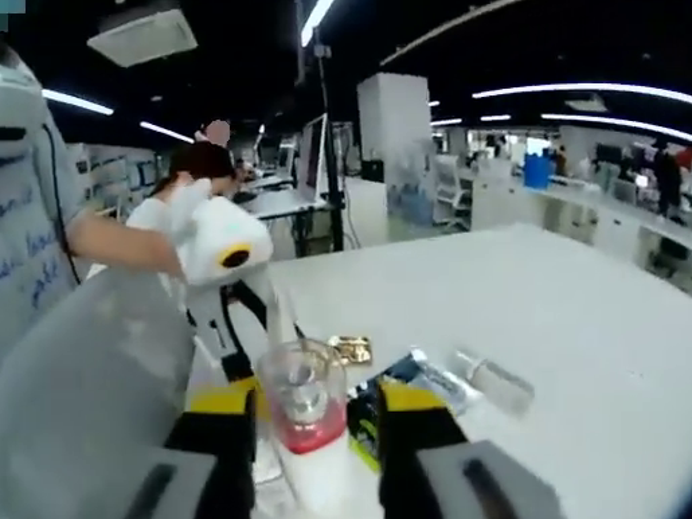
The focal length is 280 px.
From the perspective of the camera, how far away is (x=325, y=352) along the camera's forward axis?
134 millimetres

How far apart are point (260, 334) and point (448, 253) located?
532 mm

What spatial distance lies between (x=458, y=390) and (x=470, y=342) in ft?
0.352

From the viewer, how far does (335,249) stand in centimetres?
99.4

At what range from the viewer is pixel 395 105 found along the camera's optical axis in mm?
4011

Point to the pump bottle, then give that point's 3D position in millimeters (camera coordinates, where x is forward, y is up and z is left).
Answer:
(304, 412), at (115, -70, 18)

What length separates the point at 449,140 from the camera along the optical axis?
5.036 metres

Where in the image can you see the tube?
(282, 308)

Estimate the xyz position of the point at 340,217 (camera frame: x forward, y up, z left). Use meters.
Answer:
(0.959, 0.145, 0.018)

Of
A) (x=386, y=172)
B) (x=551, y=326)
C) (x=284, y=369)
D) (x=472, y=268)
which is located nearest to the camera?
(x=284, y=369)

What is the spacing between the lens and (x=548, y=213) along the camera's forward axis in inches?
90.92

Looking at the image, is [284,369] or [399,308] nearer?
[284,369]

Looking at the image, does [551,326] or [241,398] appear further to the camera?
[551,326]

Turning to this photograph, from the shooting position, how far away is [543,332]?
36.9 cm

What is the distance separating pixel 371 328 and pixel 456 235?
58.0 centimetres

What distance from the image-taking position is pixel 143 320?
1.077 ft

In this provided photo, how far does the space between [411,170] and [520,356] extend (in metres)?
4.165

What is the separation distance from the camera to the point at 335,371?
0.124 m

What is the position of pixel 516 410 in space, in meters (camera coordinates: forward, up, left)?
(0.246, -0.170, -0.200)
